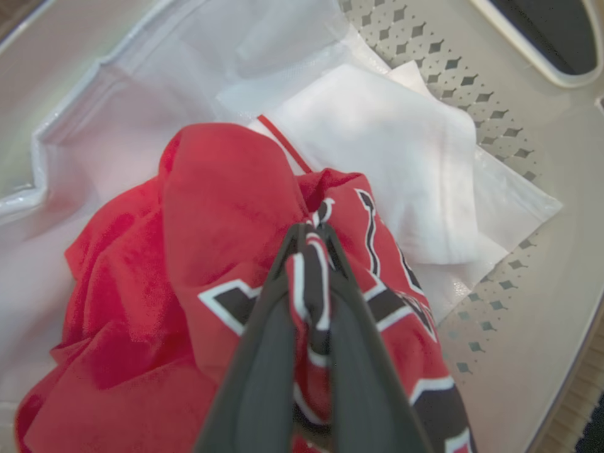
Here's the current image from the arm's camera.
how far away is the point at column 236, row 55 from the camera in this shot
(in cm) Roughly 15.9 cm from the viewpoint.
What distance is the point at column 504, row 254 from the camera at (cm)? Around 18.3 cm.
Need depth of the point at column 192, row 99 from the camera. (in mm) Maybe 159 mm.
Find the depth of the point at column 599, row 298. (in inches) Its depth is about 5.2 in.
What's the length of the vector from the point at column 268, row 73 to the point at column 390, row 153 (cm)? I get 8.6 cm.
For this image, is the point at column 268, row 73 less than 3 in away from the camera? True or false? false
